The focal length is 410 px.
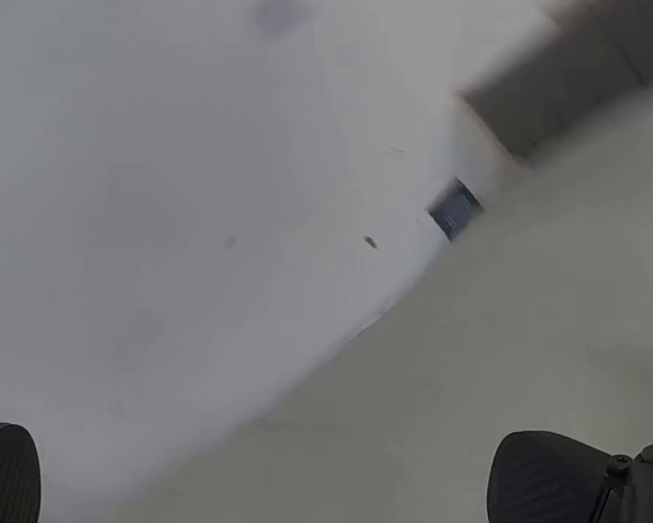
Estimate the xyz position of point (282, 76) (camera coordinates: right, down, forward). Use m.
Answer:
(-0.131, -0.601, 1.233)

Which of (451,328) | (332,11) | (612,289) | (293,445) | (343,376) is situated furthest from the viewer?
(332,11)

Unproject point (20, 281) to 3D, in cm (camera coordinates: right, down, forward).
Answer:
(-97.1, 8.3, 105.8)

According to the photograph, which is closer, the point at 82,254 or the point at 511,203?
the point at 82,254

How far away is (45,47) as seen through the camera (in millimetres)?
1035

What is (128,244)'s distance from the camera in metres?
1.139

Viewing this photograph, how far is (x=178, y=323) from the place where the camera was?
46.34 inches

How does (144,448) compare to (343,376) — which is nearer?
(343,376)

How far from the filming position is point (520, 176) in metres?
1.301

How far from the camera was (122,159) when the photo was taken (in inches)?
44.29

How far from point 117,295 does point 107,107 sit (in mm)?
602

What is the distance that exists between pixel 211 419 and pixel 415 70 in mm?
1352

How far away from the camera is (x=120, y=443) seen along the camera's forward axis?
1143 mm

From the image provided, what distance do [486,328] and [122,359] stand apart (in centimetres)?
102.6

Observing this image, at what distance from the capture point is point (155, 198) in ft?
3.784

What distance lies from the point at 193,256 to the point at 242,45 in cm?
71.3

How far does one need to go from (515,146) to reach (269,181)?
2.691ft

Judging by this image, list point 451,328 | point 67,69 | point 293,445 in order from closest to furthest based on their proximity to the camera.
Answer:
point 293,445, point 451,328, point 67,69

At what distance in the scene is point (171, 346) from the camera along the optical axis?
1174mm

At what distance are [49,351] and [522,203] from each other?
5.206 ft

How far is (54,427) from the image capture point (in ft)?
3.591

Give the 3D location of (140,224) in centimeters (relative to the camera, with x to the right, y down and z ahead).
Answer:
(-56.3, -10.7, 114.5)
